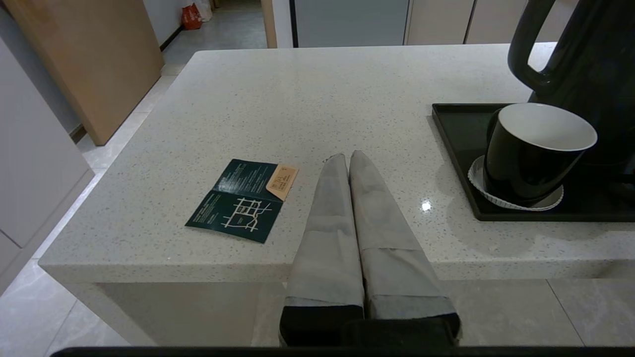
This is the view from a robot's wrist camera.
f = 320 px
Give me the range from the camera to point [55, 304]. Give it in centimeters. approximately 103.2 cm
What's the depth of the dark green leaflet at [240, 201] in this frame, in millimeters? approximately 391 mm
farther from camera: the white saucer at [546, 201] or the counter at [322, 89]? the counter
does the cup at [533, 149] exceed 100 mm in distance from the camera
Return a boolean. true
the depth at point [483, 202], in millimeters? approximately 378 mm
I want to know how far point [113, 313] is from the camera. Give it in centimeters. approximately 41.4 cm
